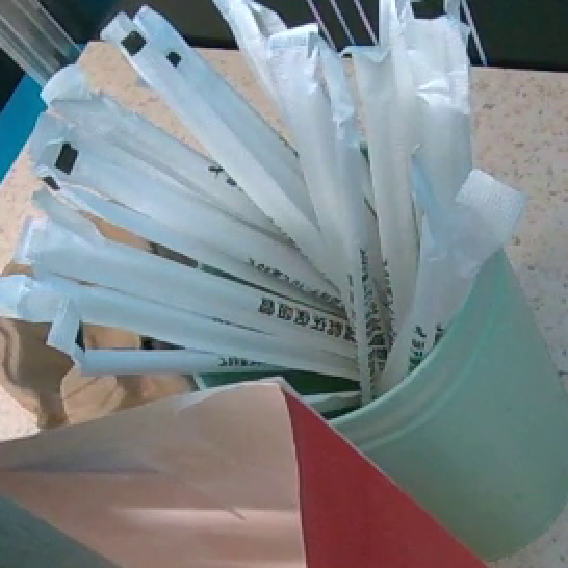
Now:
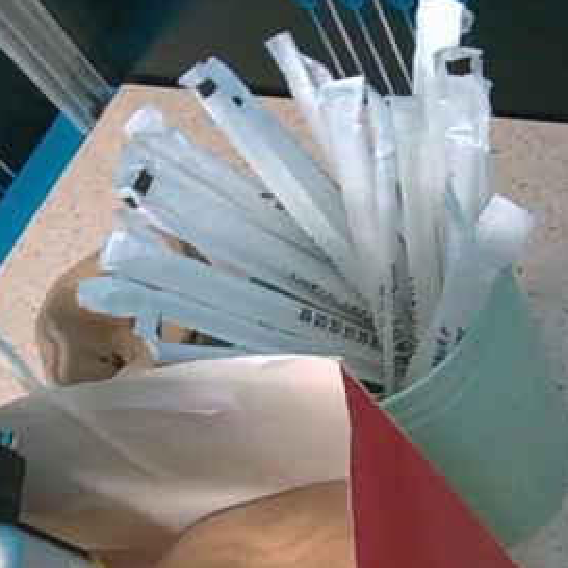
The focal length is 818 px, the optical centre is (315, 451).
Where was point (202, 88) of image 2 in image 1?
[129, 43]
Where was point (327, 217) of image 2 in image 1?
[286, 192]
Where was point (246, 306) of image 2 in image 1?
[196, 300]
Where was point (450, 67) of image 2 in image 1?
[416, 8]
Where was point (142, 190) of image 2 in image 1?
[65, 167]
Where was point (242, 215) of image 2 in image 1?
[186, 192]
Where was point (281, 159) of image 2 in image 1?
[229, 125]
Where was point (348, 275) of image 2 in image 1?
[314, 259]
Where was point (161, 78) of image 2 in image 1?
hidden
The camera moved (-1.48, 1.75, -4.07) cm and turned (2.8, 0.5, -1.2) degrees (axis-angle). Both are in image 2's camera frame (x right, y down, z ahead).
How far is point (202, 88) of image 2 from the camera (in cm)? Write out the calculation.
Match in image 1: (129, 43)
Lens distortion: small
Corrected for the turn = (129, 43) rotated by (-2.8, -0.5, 1.2) degrees = (134, 87)
Disparity in x = 134 − 202 = -68 px
Pixels from centre = 134 − 315 = -181 px
Depth = (focal length × move right − pixels from centre × move ahead) ÷ disparity = (818 × (-1.48) − (-181) × (-4.07)) ÷ (-68) = (-1210.64 − 736.67) ÷ (-68) = -1947.31 ÷ (-68) = 28.6 cm
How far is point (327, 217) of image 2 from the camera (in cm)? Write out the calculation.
Match in image 1: (286, 192)
Lens distortion: small
Corrected for the turn = (286, 192) rotated by (-2.8, -0.5, 1.2) degrees = (284, 235)
Disparity in x = 284 − 327 = -43 px
Pixels from centre = 284 − 315 = -31 px
Depth = (focal length × move right − pixels from centre × move ahead) ÷ disparity = (818 × (-1.48) − (-31) × (-4.07)) ÷ (-43) = (-1210.64 − 126.17) ÷ (-43) = -1336.81 ÷ (-43) = 31.1 cm
